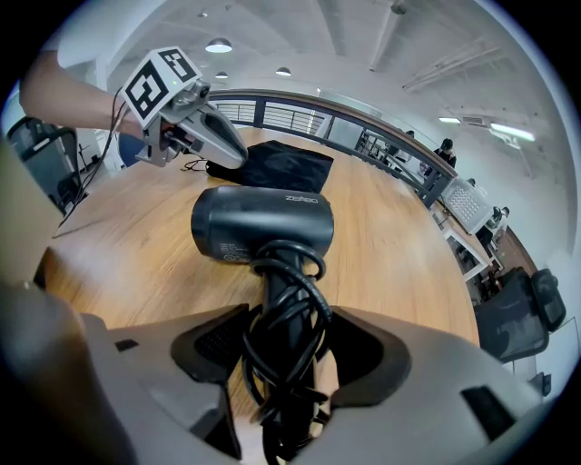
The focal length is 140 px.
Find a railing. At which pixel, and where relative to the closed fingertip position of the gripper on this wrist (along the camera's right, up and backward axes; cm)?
(290, 110), offset (4.1, 496.4, -405.0)

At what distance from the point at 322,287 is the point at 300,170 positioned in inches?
10.20

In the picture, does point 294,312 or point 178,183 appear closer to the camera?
point 294,312

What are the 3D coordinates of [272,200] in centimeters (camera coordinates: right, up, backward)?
(-1.5, 3.2, -11.5)

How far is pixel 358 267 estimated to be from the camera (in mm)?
171

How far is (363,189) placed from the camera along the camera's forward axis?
13.82 inches

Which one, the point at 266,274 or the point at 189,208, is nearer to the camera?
the point at 266,274

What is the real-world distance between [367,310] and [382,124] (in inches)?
35.42

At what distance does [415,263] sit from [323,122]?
5.807 m

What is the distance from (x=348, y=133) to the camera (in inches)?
177.70

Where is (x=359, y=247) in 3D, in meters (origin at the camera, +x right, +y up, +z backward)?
(0.107, -0.015, -0.196)

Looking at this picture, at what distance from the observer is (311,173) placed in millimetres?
298

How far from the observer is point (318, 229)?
11.5 centimetres

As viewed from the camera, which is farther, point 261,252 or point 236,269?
point 236,269

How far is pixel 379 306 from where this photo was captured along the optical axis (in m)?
0.139

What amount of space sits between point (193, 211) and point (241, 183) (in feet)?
0.506

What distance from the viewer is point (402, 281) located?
0.169 metres

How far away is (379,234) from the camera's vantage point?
23.0 cm
